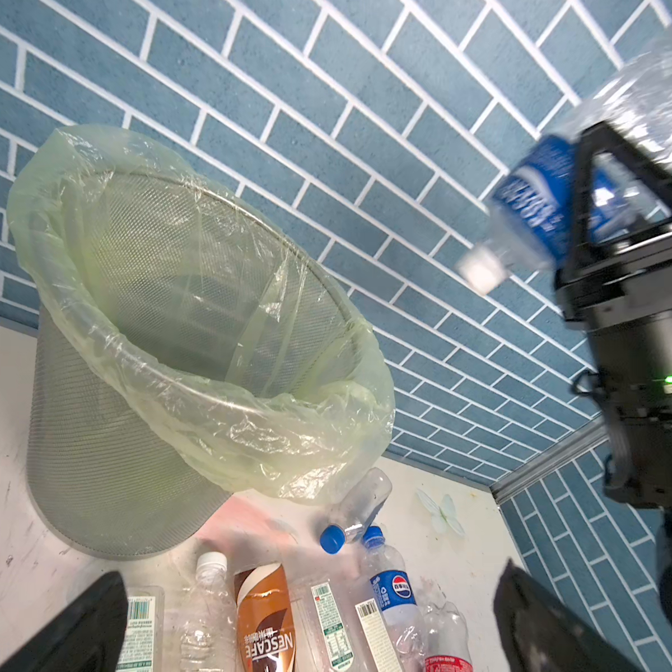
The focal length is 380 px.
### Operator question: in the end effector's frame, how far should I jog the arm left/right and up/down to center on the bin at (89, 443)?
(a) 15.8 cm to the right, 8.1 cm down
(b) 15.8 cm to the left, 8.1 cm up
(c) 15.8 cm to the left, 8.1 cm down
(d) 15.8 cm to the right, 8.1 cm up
c

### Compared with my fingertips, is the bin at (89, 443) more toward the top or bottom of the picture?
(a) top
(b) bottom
a

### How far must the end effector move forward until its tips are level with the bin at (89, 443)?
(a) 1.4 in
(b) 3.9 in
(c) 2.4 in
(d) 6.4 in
d

